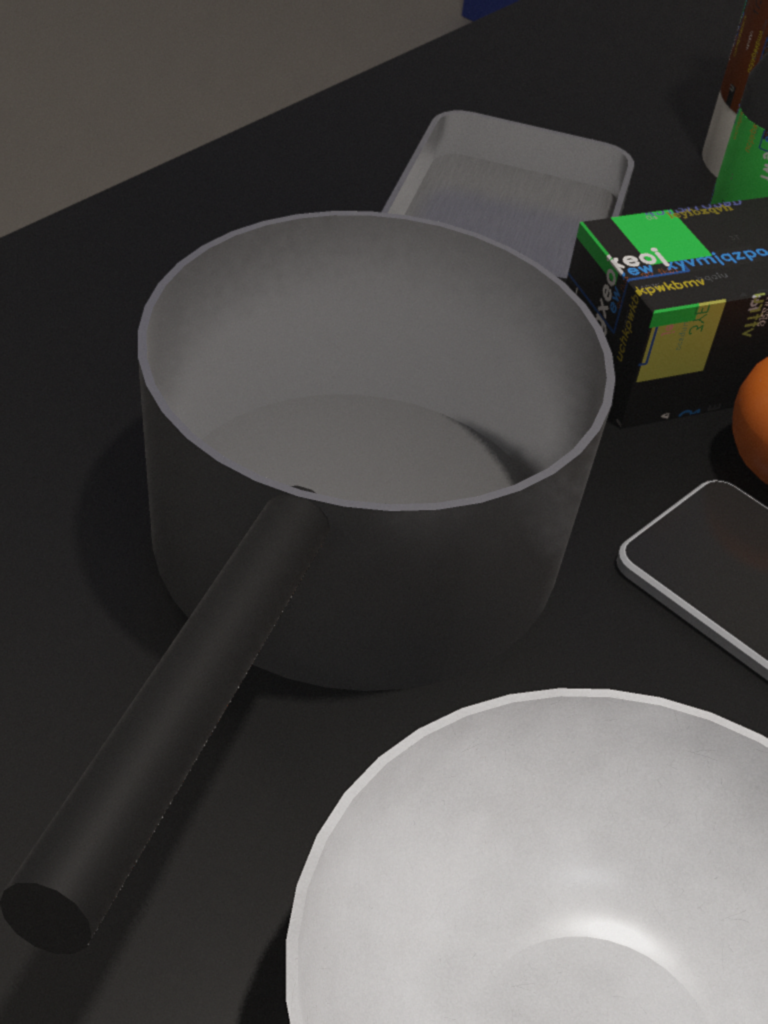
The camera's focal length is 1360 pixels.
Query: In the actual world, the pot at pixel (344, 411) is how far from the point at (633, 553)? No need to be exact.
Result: approx. 14 centimetres
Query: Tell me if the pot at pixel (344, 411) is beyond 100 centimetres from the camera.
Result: no
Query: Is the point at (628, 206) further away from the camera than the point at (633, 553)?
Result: yes
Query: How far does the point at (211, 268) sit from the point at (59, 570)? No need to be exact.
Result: approx. 13 centimetres
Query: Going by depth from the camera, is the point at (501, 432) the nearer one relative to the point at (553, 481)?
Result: no
